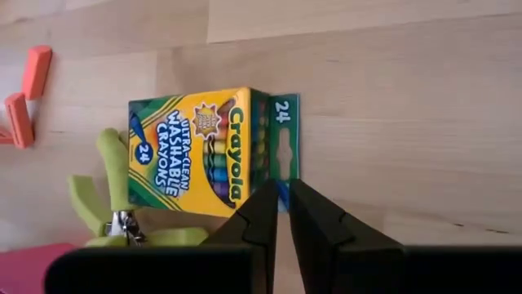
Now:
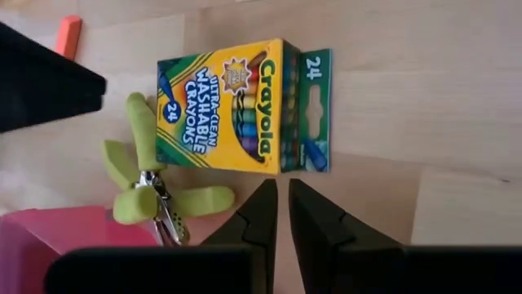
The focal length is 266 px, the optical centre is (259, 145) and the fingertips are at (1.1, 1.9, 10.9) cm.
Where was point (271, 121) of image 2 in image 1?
[241, 167]
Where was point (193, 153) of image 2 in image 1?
[166, 195]
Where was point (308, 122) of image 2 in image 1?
[279, 164]
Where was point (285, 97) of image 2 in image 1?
[253, 144]
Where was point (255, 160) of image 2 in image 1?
[227, 205]
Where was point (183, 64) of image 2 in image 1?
[154, 106]
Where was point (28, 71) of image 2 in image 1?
out of view
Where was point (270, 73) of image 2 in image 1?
[239, 121]
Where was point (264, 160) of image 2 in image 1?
[235, 206]
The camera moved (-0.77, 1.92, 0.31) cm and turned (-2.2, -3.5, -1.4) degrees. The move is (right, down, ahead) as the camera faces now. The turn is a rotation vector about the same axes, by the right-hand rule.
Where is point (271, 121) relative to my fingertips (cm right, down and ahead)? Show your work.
Match in image 1: (241, 167)
Lens distortion: small
Corrected for the turn = (241, 167) rotated by (2.2, 3.5, 1.4) degrees = (257, 156)
Parallax in y = 156 − 121 = 35 px
Pixels from centre = 156 − 145 = 11 px
Depth = (focal length × move down − pixels from centre × move ahead) ÷ parallax = (266 × 1.92 − 11 × 0.31) ÷ 35 = (510.72 − 3.41) ÷ 35 = 507.31 ÷ 35 = 14.5 cm
Right of the camera = (x − centre x) × depth ÷ focal length = (271 − 259) × 14.5 ÷ 266 = 0.7 cm
Down from the camera = (y − centre y) × depth ÷ focal length = (121 − 145) × 14.5 ÷ 266 = -1.3 cm
Offset = (right, down, depth) − fingertips = (0.7, -1.3, 14.5) − (1.1, 1.9, 10.9) = (-0.4, -3.2, 3.6) cm
Between the fingers? no
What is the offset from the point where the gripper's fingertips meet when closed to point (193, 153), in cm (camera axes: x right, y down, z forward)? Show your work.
Match in image 1: (166, 195)
Lens distortion: small
Corrected for the turn = (166, 195) rotated by (2.2, 3.5, 1.4) degrees = (183, 182)
Parallax in y = 182 − 153 = 29 px
Pixels from centre = 182 − 145 = 37 px
Depth = (focal length × move down − pixels from centre × move ahead) ÷ parallax = (266 × 1.92 − 37 × 0.31) ÷ 29 = (510.72 − 11.47) ÷ 29 = 499.25 ÷ 29 = 17.2 cm
Right of the camera = (x − centre x) × depth ÷ focal length = (193 − 259) × 17.2 ÷ 266 = -4.3 cm
Down from the camera = (y − centre y) × depth ÷ focal length = (153 − 145) × 17.2 ÷ 266 = 0.5 cm
Offset = (right, down, depth) − fingertips = (-4.3, 0.5, 17.2) − (1.1, 1.9, 10.9) = (-5.4, -1.4, 6.3) cm
Between the fingers? no
